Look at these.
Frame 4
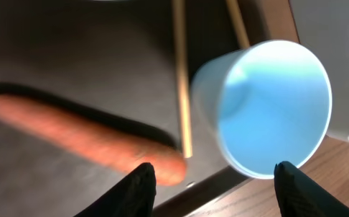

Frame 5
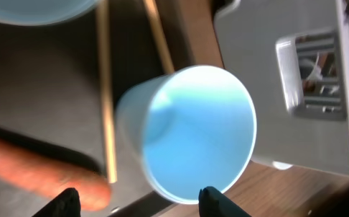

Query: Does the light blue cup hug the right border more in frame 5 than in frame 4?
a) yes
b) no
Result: b)
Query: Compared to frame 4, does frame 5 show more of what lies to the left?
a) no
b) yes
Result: a)
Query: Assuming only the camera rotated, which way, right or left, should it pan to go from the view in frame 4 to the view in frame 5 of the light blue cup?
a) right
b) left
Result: a)
